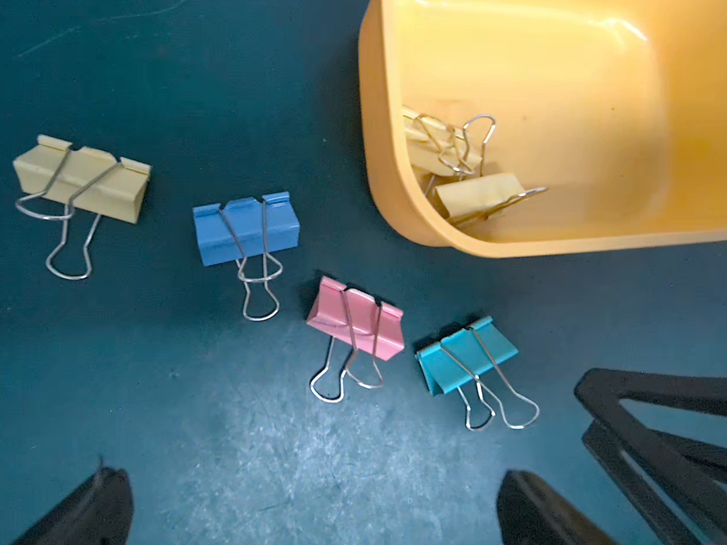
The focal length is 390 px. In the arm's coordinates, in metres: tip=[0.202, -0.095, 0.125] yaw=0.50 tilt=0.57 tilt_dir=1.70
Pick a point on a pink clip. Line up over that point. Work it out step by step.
Pink clip: pixel (327, 317)
Going straight down, the gripper lands at: (265, 385)
Offset right in the image ≈ 0.030 m
Offset up in the image ≈ 0.034 m
Image right, in the arm's axes = (cos(yaw), sin(yaw)) = (cos(0.50), sin(0.50)) = (0.878, 0.479)
Image up, in the arm's axes = (-sin(yaw), cos(yaw)) = (-0.479, 0.878)
Move = offset right * image right + offset up * image up = 0.030 * (0.878, 0.479) + 0.034 * (-0.479, 0.878) = (0.010, 0.044) m
Goal = tip + move = (0.202, -0.095) + (0.010, 0.044) = (0.212, -0.051) m
Length of the move = sqrt(0.010^2 + 0.044^2) = 0.045 m
Lined up before the move (within 0.02 m)? 0.045 >= 0.02, so no
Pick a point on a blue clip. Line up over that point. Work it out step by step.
Blue clip: pixel (241, 213)
Going straight down, the gripper lands at: (265, 385)
Offset right in the image ≈ -0.014 m
Offset up in the image ≈ 0.085 m
Image right, in the arm's axes = (cos(yaw), sin(yaw)) = (cos(0.50), sin(0.50)) = (0.878, 0.479)
Image up, in the arm's axes = (-sin(yaw), cos(yaw)) = (-0.479, 0.878)
Move = offset right * image right + offset up * image up = -0.014 * (0.878, 0.479) + 0.085 * (-0.479, 0.878) = (-0.053, 0.068) m
Goal = tip + move = (0.202, -0.095) + (-0.053, 0.068) = (0.149, -0.027) m
Length of the move = sqrt((-0.053)^2 + 0.068^2) = 0.086 m
Lined up before the move (within 0.02 m)? 0.086 >= 0.02, so no
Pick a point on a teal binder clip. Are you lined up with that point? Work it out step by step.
Teal binder clip: pixel (471, 351)
Going straight down, the gripper lands at: (265, 385)
Offset right in the image ≈ 0.119 m
Offset up in the image ≈ 0.014 m
Image right, in the arm's axes = (cos(yaw), sin(yaw)) = (cos(0.50), sin(0.50)) = (0.878, 0.479)
Image up, in the arm's axes = (-sin(yaw), cos(yaw)) = (-0.479, 0.878)
Move = offset right * image right + offset up * image up = 0.119 * (0.878, 0.479) + 0.014 * (-0.479, 0.878) = (0.098, 0.069) m
Goal = tip + move = (0.202, -0.095) + (0.098, 0.069) = (0.300, -0.026) m
Length of the move = sqrt(0.098^2 + 0.069^2) = 0.120 m
Lined up (within 0.02 m)? 0.120 >= 0.02, so no
